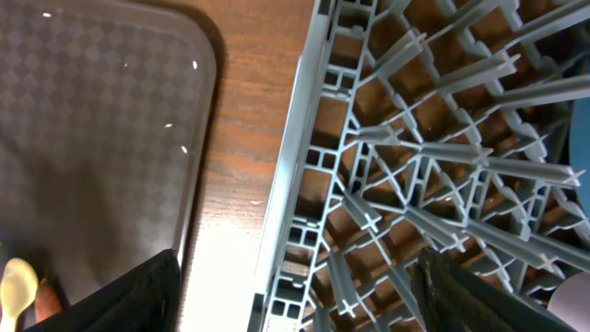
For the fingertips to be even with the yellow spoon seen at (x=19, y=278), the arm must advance 5 inches.
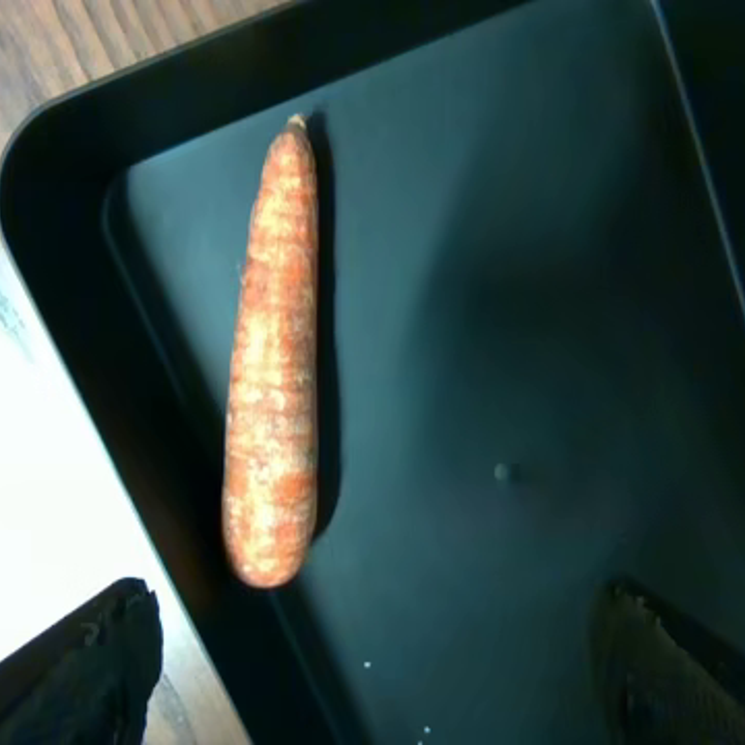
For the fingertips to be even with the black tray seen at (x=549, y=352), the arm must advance 4 inches.
